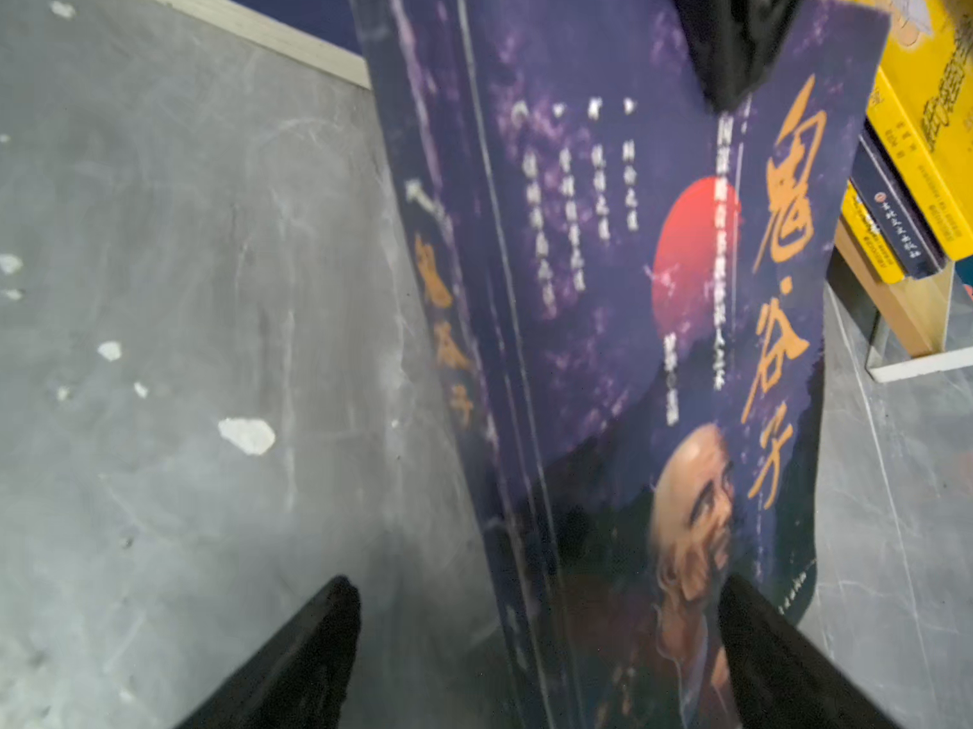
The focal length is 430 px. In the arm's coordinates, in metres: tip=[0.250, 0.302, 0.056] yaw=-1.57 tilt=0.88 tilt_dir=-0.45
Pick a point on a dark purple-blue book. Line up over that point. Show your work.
Dark purple-blue book: at (618, 224)
Where the gripper would land: (528, 598)
Gap right in the image ≈ -0.002 m
Gap up in the image ≈ 0.064 m
Image right, in the arm's axes = (cos(yaw), sin(yaw)) = (cos(-1.57), sin(-1.57)) = (0.001, -1.000)
Image up, in the arm's axes = (-sin(yaw), cos(yaw)) = (1.000, 0.001)
Move = gap right × image right + gap up × image up = -0.002 × (0.001, -1.000) + 0.064 × (1.000, 0.001) = (0.064, 0.002) m
Target = tip + move = (0.250, 0.302) + (0.064, 0.002) = (0.314, 0.304) m
Distance to move = √(0.064² + 0.002²) = 0.064 m
Already lined up (within 0.02 m)? 0.064 ≥ 0.02, so no
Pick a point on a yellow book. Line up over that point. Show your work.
Yellow book: at (943, 106)
Where the gripper would land: (528, 598)
Gap right in the image ≈ 0.232 m
Gap up in the image ≈ 0.204 m
Image right, in the arm's axes = (cos(yaw), sin(yaw)) = (cos(-1.57), sin(-1.57)) = (0.001, -1.000)
Image up, in the arm's axes = (-sin(yaw), cos(yaw)) = (1.000, 0.001)
Move = gap right × image right + gap up × image up = 0.232 × (0.001, -1.000) + 0.204 × (1.000, 0.001) = (0.204, -0.232) m
Target = tip + move = (0.250, 0.302) + (0.204, -0.232) = (0.454, 0.070) m
Distance to move = √(0.204² + (-0.232)²) = 0.309 m
Already lined up (within 0.02 m)? 0.309 ≥ 0.02, so no
